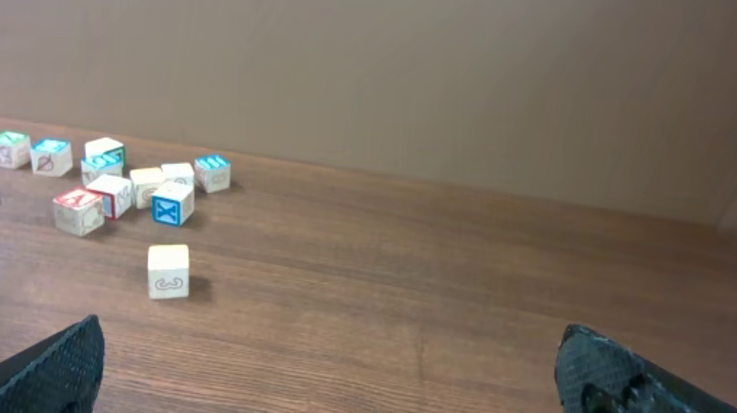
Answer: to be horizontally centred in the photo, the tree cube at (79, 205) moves right.
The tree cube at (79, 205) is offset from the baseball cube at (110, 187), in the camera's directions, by 1.4 centimetres left, 1.5 centimetres down and 3.2 centimetres back.
